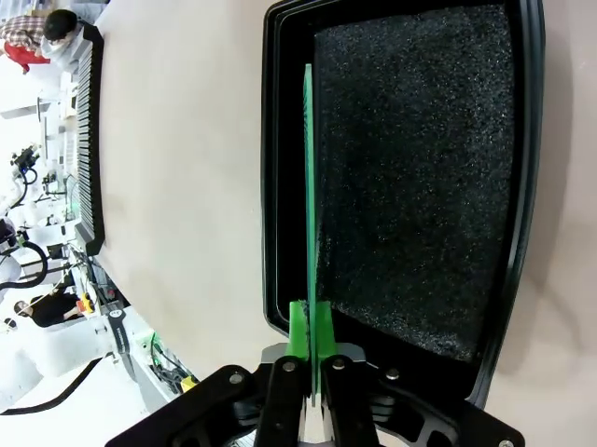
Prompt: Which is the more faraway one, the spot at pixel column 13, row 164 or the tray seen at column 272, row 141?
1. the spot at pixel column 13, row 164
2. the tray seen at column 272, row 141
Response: 1.

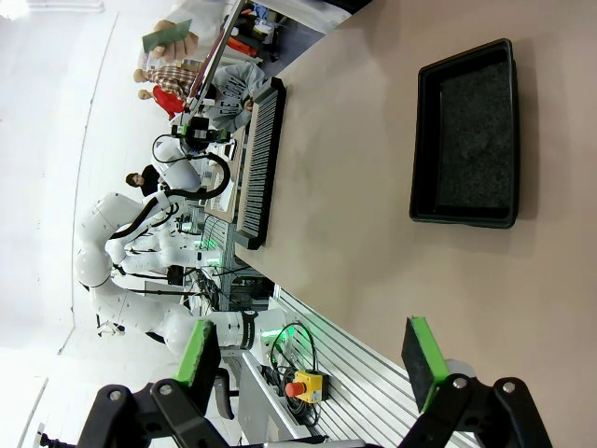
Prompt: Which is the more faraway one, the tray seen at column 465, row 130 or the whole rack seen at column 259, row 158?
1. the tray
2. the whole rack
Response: 2.

